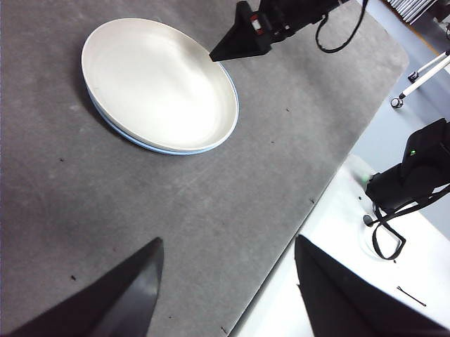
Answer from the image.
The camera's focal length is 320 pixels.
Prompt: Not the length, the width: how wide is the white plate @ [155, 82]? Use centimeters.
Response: About 20.7 centimeters.

